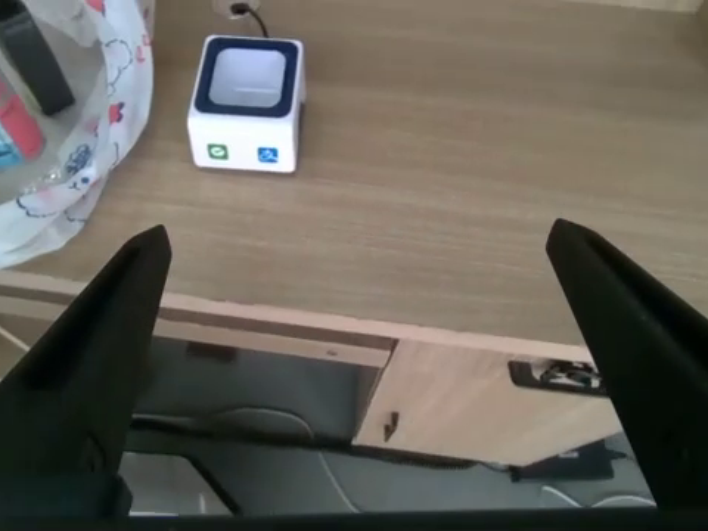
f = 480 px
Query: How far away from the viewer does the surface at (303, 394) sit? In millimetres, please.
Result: Around 1076 millimetres.
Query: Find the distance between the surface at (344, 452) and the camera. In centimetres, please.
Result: Looks like 102.8 centimetres.
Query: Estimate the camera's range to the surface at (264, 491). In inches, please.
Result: Approximately 38.4 inches.
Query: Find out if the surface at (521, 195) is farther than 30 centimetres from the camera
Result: Yep.
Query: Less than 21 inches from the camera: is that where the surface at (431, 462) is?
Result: Nope.
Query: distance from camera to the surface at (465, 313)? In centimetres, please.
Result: About 40.3 centimetres.
